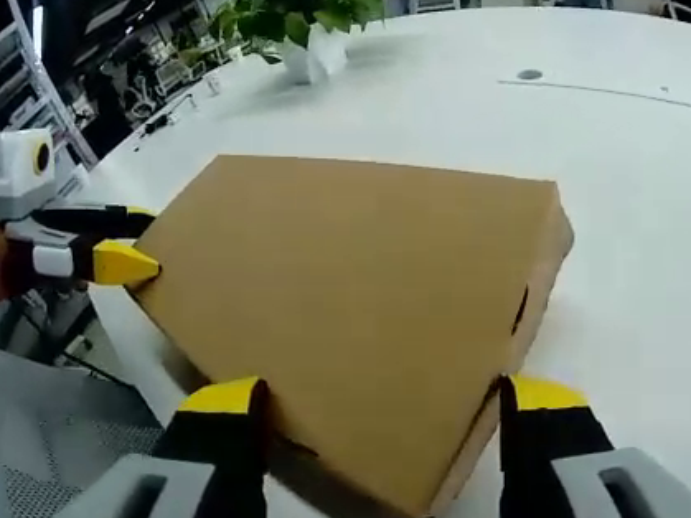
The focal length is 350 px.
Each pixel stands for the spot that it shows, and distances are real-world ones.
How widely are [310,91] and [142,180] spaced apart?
44.8 cm

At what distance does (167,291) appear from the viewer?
201mm

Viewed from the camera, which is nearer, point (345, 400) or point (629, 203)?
point (345, 400)

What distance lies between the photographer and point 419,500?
0.082m

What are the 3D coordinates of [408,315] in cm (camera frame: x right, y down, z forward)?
(2.2, 2.1, 12.2)

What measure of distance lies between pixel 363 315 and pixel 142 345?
1.007ft

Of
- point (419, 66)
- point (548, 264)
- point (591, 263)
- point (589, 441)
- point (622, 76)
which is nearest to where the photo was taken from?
point (589, 441)

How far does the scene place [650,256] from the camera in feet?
0.590

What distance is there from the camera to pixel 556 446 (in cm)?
6.2

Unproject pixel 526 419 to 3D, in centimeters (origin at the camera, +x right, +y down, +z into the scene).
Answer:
(4.6, 4.4, 7.5)

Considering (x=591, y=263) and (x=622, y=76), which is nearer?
(x=591, y=263)

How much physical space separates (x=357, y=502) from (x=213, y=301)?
0.139 meters

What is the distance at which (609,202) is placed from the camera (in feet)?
0.738

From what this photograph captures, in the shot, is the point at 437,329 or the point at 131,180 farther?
the point at 131,180

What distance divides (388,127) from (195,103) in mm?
920

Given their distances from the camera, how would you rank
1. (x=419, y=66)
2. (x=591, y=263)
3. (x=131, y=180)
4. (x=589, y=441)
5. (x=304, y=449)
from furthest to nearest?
(x=131, y=180) → (x=419, y=66) → (x=591, y=263) → (x=304, y=449) → (x=589, y=441)

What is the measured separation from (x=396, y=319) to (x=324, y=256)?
0.051m

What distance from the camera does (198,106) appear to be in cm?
104.2

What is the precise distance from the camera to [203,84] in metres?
1.392

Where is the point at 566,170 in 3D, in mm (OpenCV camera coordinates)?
(203, -79, 266)

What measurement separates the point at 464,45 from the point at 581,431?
2.385ft

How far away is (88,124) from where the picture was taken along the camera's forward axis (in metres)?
2.054

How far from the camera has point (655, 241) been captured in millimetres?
184
